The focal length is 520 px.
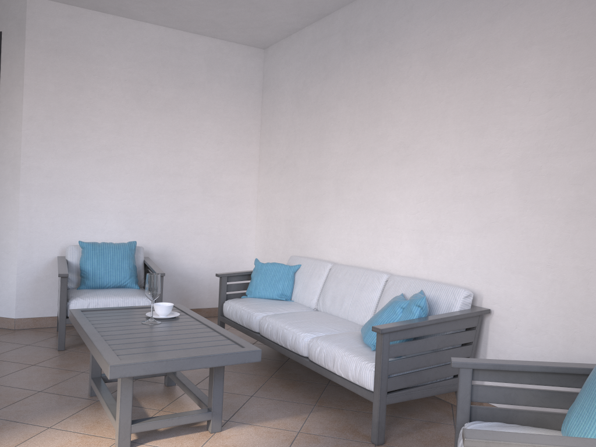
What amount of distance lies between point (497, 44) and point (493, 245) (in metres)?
1.18

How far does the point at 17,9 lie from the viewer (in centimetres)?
448

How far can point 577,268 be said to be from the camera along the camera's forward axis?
2565mm

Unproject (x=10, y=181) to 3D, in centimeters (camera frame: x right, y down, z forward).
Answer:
(-251, -36, 451)

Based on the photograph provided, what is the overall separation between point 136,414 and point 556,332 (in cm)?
227

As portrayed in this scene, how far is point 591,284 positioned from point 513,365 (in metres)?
0.84

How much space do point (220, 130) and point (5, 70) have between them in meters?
2.00

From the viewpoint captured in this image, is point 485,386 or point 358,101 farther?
point 358,101

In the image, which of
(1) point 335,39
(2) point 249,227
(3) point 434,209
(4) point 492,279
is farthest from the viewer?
(2) point 249,227

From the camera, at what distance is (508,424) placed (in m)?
1.93

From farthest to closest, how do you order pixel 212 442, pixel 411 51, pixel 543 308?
pixel 411 51
pixel 543 308
pixel 212 442

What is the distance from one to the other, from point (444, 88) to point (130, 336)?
2.43 metres

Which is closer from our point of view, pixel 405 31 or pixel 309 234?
pixel 405 31

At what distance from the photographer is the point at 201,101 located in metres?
5.29

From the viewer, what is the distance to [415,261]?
3.54 m

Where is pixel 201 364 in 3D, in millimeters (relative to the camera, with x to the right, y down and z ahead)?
(-442, 640, 2352)

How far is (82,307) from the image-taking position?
4.01 m

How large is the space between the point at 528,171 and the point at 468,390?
4.49 feet

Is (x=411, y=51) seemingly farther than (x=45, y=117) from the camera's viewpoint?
No

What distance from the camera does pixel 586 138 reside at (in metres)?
2.54

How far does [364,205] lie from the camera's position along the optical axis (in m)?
4.03

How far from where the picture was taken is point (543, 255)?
2723 mm

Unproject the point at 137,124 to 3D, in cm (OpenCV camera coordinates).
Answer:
(-154, -95, 497)
